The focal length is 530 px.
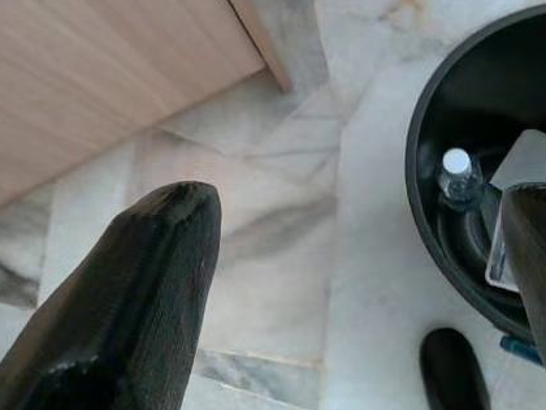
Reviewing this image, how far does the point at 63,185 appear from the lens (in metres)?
0.822

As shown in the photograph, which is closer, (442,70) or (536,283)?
(536,283)

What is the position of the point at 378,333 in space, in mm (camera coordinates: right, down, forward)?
(135, 163, 673)

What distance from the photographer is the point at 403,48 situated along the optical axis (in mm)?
731

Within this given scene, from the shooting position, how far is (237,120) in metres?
0.771

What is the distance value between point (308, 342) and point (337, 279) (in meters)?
0.089

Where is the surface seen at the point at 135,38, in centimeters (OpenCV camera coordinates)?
(-13.6, -16.6, 52.4)

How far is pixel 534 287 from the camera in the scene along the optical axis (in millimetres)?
86

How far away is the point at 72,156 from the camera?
70.3 cm

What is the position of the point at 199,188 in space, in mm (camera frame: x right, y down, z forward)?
(-13, -3, 95)

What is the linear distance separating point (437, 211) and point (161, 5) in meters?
0.404

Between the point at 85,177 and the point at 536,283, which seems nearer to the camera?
the point at 536,283

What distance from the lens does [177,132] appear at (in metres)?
0.792

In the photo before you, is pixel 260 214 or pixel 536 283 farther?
pixel 260 214

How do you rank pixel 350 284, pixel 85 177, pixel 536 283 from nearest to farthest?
pixel 536 283, pixel 350 284, pixel 85 177

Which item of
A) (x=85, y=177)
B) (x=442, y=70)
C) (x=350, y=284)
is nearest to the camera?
(x=442, y=70)

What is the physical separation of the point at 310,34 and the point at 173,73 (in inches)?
10.07

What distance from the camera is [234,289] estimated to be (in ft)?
2.393

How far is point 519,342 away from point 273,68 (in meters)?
0.452

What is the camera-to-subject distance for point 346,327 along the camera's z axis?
684mm

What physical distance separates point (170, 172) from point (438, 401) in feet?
1.542

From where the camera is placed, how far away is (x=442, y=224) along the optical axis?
660mm

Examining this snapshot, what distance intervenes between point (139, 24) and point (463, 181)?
14.85 inches
